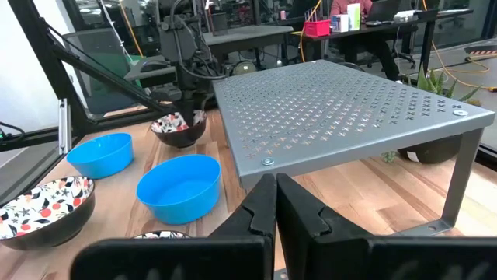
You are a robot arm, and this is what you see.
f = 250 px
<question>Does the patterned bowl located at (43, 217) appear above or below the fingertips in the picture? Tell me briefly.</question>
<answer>In the picture, the patterned bowl located at (43, 217) is below the fingertips.</answer>
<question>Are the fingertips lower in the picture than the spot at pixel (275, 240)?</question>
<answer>No.</answer>
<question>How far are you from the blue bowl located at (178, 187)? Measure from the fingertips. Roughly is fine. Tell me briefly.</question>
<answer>Around 33 centimetres to the blue bowl located at (178, 187).</answer>
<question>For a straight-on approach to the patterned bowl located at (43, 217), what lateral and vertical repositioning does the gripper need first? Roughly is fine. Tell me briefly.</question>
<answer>Shift 32 centimetres to the left and 18 centimetres down.</answer>
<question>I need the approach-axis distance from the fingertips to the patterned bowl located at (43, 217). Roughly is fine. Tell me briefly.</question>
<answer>21 centimetres more.</answer>
